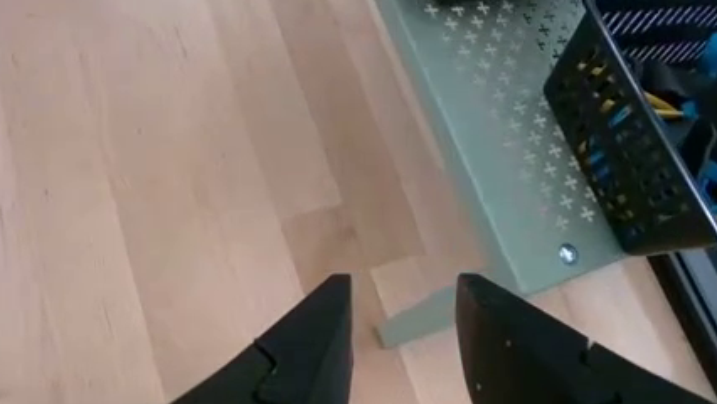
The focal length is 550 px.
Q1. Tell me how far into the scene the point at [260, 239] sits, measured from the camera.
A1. 13.6 inches

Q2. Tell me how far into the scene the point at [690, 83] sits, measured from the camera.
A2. 10.6 inches

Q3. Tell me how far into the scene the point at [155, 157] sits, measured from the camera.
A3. 13.5 inches

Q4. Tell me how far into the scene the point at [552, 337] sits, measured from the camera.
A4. 3.0 inches

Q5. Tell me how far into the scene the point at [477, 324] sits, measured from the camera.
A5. 3.6 inches

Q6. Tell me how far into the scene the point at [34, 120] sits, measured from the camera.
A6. 12.8 inches

